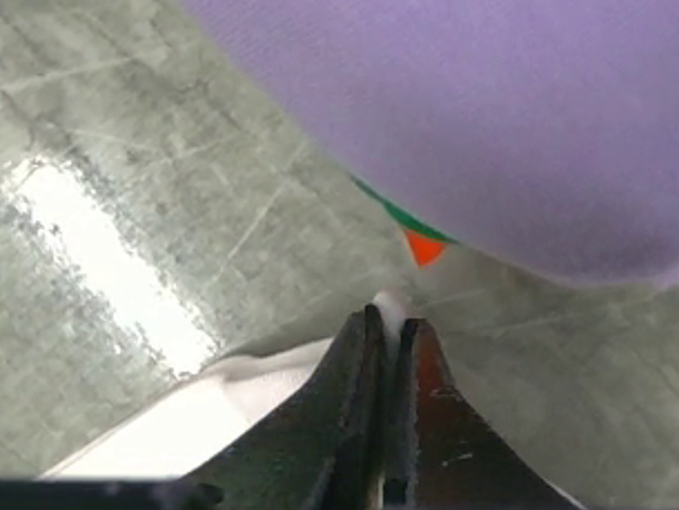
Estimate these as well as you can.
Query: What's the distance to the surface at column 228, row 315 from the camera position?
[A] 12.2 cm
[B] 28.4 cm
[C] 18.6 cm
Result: C
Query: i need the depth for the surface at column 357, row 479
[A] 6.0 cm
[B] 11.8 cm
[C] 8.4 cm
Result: C
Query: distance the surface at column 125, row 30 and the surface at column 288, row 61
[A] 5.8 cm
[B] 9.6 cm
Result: B
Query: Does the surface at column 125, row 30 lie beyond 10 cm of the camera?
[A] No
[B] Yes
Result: B
